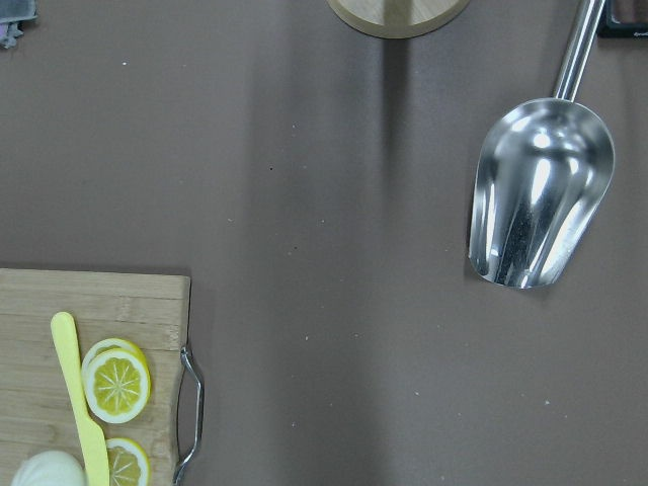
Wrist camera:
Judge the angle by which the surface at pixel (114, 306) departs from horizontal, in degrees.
1°

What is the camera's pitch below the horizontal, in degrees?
81°

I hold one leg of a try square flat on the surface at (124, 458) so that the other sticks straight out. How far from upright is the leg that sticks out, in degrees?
4°

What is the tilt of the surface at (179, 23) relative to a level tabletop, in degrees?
0°

